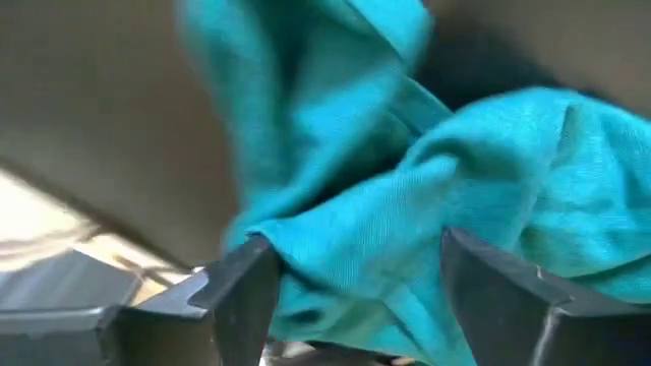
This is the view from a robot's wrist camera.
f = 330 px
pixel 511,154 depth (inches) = 3
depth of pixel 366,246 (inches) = 4
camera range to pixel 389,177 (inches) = 4
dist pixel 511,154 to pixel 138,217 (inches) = 7
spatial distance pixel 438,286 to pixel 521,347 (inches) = 2
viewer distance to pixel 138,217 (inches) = 7
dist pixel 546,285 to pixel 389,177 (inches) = 2
